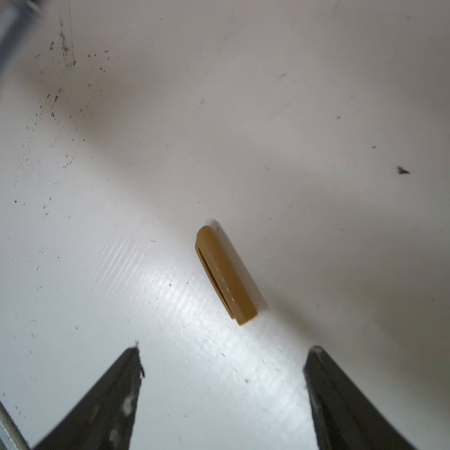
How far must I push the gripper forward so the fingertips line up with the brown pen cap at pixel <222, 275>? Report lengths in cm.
~5.7 centimetres
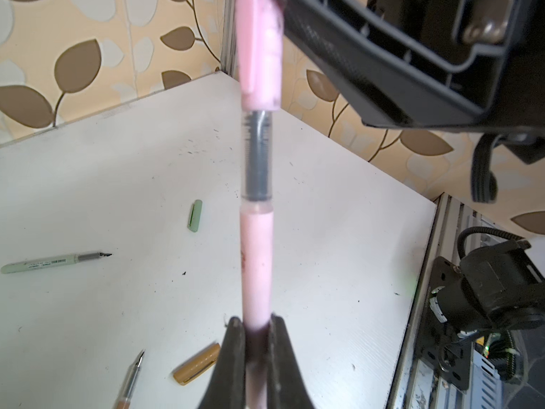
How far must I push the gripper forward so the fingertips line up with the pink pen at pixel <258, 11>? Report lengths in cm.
~1.7 centimetres
